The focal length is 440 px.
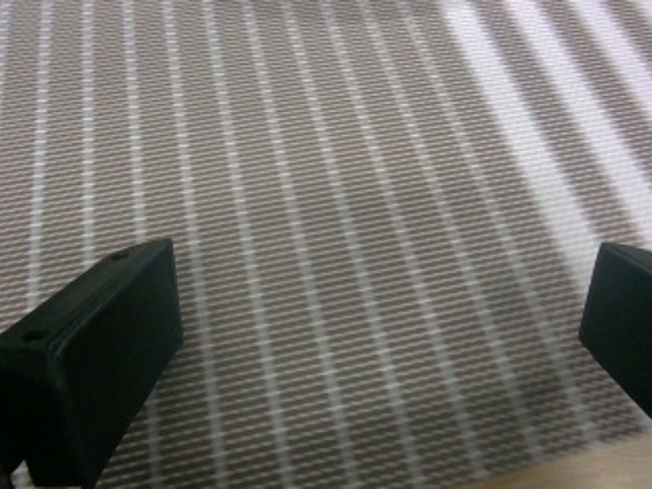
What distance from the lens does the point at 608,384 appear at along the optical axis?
0.10 m

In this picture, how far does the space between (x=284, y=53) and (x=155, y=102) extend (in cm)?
4.2

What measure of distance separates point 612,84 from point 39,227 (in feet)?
0.55

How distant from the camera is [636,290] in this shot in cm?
7.4

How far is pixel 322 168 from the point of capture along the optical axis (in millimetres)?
120

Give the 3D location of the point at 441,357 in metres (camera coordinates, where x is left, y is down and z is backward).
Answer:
(-0.026, 0.025, -0.099)

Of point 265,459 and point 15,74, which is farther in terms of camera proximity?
point 15,74

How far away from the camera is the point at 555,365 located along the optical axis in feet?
0.32

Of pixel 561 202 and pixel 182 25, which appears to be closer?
pixel 561 202

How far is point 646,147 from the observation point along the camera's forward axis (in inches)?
4.85

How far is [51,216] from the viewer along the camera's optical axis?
11.5 cm

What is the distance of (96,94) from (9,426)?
10.4 centimetres

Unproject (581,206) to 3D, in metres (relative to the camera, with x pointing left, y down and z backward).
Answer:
(-0.068, -0.010, -0.115)

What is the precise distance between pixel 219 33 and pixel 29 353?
11.9 cm

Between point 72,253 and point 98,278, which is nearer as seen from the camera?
point 98,278

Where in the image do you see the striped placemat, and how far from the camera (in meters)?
(316,204), 0.115 meters

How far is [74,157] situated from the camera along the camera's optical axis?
0.401 ft

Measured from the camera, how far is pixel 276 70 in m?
0.14
